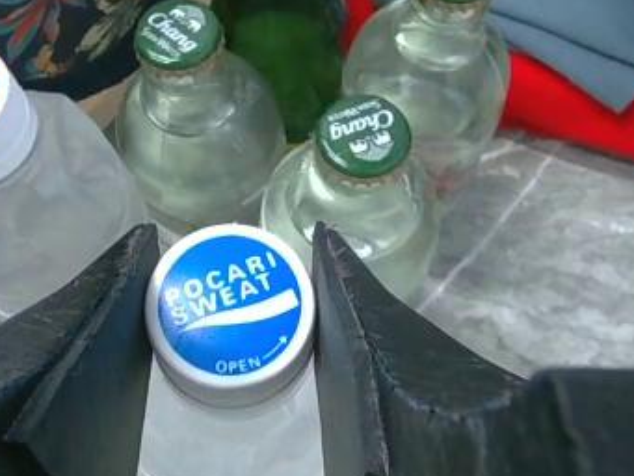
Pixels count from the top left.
Q1. Estimate, in the real 3D scene, the distance from the spot at pixel (158, 276) to the spot at pixel (387, 406).
A1. 7.1 centimetres

Q2. From this vantage point, how far off is the spot at pixel (108, 231)?
A2. 21.4 centimetres

Q3. Find out if the spot at pixel (387, 406) is farther than 3 centimetres from the camera
A3. yes

Q4. What is the depth value of the spot at pixel (129, 12)?
A4. 33.9 centimetres

Q5. Is the spot at pixel (367, 382) more remote from the camera than the spot at pixel (158, 276)?
A5. no

Q6. Out of the spot at pixel (242, 77) and the spot at pixel (339, 21), which is closer in?
A6. the spot at pixel (242, 77)

Q7. Could you work out the distance between the spot at pixel (108, 231) and the spot at pixel (339, 21)?
A7. 14.2 centimetres

